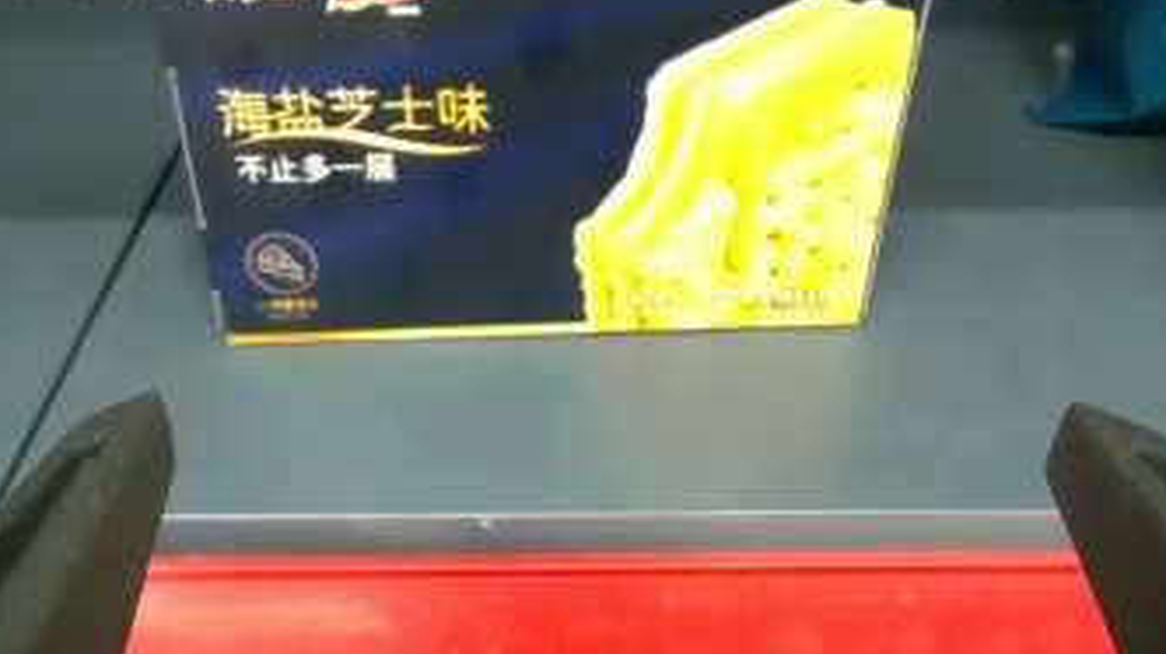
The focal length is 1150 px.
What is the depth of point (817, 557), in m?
0.243
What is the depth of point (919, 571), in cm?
24.2
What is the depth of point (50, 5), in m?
0.462
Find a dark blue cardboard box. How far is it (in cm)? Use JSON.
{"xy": [537, 57], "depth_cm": 26.9}
